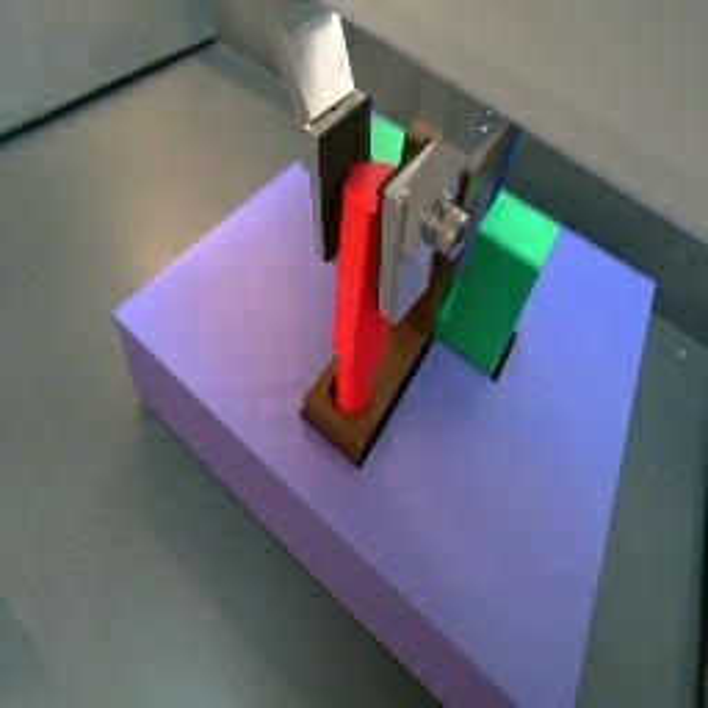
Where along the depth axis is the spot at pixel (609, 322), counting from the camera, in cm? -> 25.6 cm
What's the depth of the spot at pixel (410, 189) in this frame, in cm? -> 10.8 cm
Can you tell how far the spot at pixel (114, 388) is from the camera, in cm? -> 25.2 cm
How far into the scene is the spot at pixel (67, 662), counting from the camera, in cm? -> 18.3 cm
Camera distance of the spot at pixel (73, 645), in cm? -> 18.6 cm
